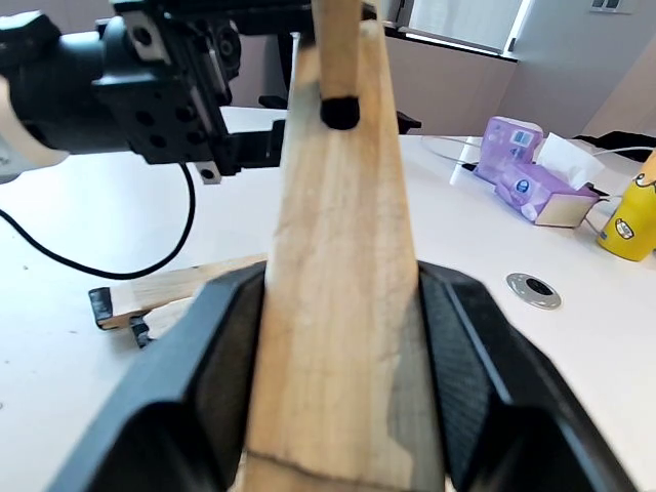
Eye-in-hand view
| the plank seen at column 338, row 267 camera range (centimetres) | 9 |
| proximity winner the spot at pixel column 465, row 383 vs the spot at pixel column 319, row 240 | spot at pixel column 465, row 383 |
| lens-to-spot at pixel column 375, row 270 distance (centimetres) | 9 |
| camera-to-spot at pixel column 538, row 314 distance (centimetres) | 33 |
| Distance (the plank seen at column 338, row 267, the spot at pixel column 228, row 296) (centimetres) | 3 |
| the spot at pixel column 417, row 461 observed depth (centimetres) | 7 |
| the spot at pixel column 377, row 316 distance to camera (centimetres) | 8 |
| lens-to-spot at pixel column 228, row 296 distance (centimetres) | 7 |
